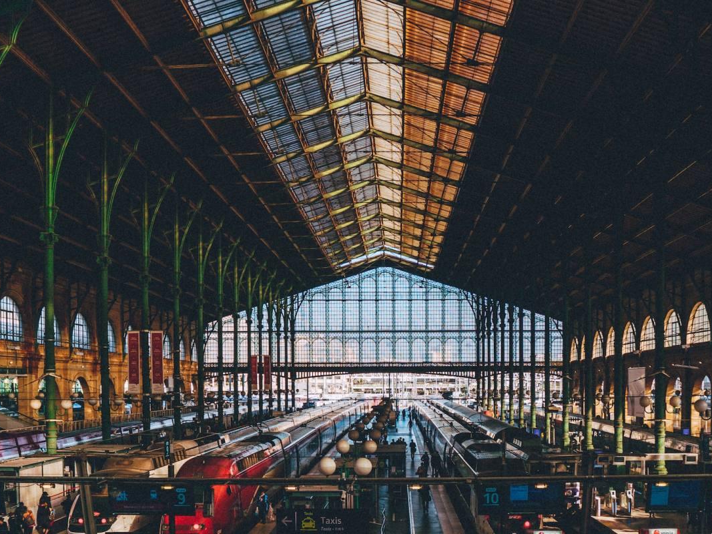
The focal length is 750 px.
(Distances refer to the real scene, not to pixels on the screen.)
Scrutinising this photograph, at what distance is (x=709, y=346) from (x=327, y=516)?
1316 inches

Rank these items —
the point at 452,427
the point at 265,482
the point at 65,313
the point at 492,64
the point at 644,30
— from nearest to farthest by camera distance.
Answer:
the point at 265,482
the point at 644,30
the point at 492,64
the point at 452,427
the point at 65,313

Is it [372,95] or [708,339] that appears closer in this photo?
[372,95]

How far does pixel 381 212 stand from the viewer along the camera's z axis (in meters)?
60.3

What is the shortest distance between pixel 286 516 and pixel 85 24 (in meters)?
14.9

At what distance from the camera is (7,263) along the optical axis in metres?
44.3

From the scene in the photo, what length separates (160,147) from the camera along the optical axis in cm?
3218

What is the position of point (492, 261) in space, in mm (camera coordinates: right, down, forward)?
(11010, -461, 60310)

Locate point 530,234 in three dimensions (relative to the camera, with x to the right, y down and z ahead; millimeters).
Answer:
(10760, -2001, 46060)

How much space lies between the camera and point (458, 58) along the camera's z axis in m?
28.2

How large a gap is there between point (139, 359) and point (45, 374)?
22.5ft

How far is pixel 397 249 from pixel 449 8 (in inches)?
2025

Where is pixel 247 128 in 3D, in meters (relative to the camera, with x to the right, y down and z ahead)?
(-4.92, -6.31, 33.98)

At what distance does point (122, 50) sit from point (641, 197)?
24741 millimetres

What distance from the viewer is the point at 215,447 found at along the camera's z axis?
95.0 feet

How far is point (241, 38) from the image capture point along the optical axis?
2643 centimetres

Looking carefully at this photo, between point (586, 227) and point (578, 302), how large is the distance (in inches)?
1560

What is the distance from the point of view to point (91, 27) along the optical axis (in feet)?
71.8

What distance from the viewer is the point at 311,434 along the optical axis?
4229cm

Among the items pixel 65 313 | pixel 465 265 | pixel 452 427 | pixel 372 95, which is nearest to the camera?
pixel 372 95

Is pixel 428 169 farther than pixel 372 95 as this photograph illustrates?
Yes

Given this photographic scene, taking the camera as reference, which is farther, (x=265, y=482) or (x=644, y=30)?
(x=644, y=30)

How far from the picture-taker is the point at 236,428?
4187 centimetres
